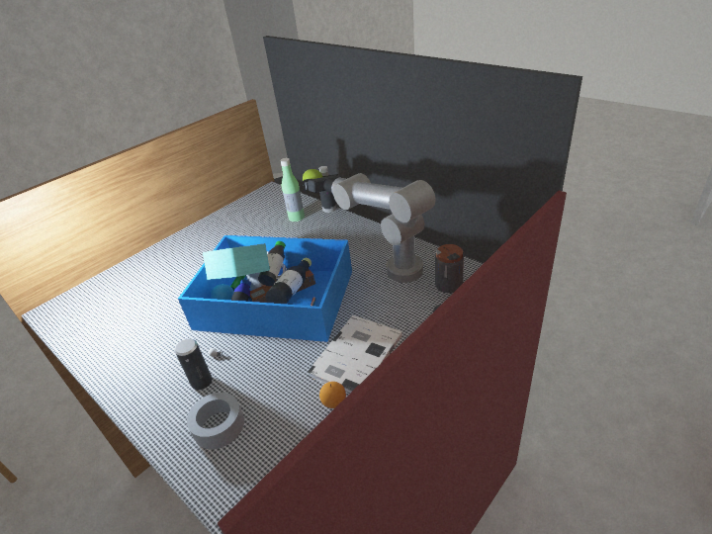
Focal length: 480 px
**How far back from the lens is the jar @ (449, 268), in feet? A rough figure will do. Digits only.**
4

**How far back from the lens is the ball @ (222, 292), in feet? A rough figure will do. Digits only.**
5

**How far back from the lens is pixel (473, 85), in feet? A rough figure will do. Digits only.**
4

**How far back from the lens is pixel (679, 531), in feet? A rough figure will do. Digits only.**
6

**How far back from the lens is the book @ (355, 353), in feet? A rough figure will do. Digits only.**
4

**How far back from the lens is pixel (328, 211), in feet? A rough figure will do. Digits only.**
6

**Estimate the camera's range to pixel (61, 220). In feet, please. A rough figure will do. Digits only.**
5

